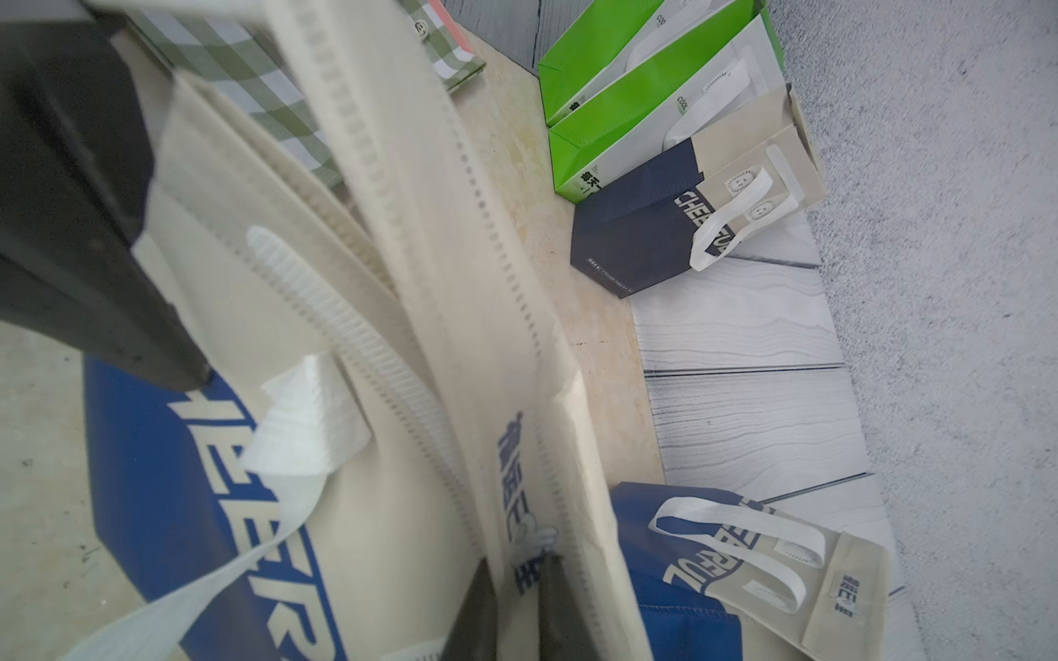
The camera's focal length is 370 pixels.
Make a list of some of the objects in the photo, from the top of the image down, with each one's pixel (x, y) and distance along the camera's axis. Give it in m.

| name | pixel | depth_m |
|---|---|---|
| green and white bag | [599, 34] | 0.467 |
| green and white bag | [748, 68] | 0.382 |
| green and white bag | [584, 134] | 0.482 |

